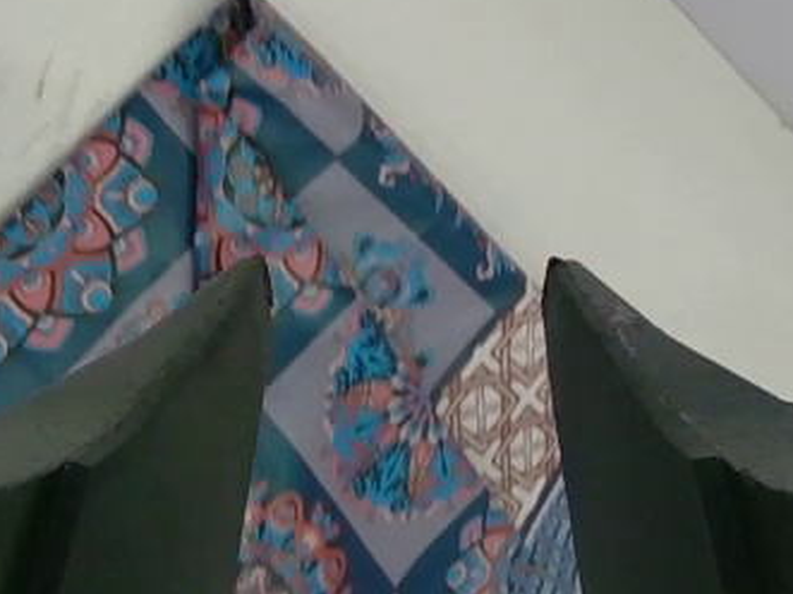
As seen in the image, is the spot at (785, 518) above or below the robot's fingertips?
below
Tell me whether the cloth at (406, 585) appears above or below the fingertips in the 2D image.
below
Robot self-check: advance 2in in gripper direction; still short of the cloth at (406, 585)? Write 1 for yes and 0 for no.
0
